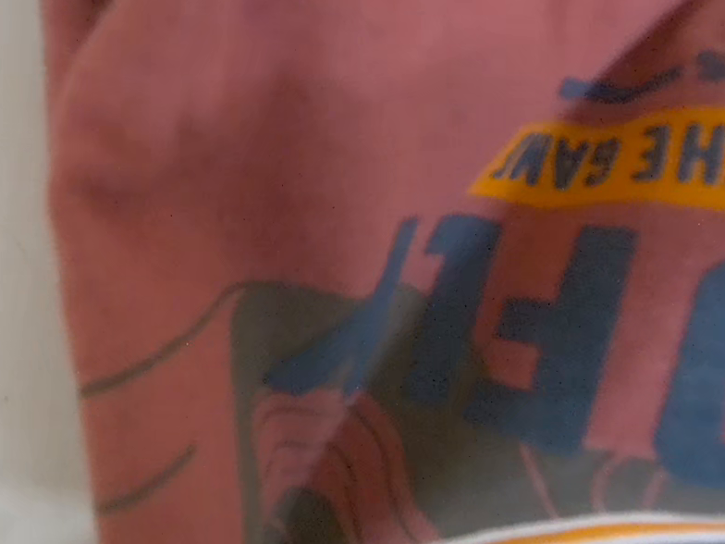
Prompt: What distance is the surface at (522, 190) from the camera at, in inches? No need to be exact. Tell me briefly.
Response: Looks like 3 inches.

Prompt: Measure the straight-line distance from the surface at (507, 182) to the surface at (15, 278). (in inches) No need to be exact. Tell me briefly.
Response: Looks like 3 inches.

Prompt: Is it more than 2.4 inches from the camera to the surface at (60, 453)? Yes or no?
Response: Yes

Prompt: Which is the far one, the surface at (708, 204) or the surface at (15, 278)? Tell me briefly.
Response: the surface at (15, 278)

